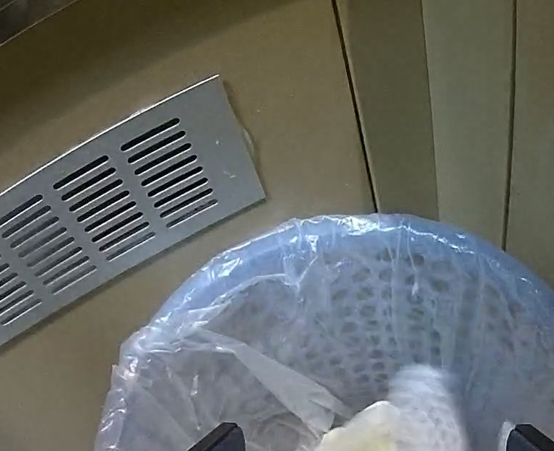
What's the distance from my viewpoint to pixel 170,310, in inches?
11.4 inches.
What's the distance to pixel 17,415 from the camera position, in inches?
12.6 inches.
the depth at pixel 32,343, in inches?
11.5 inches.
Which has the lower depth value, pixel 240,290 or pixel 64,191?
Pixel 64,191.
Distance from camera to pixel 221,162: does it exceed 20 inches? Answer yes or no.
No.
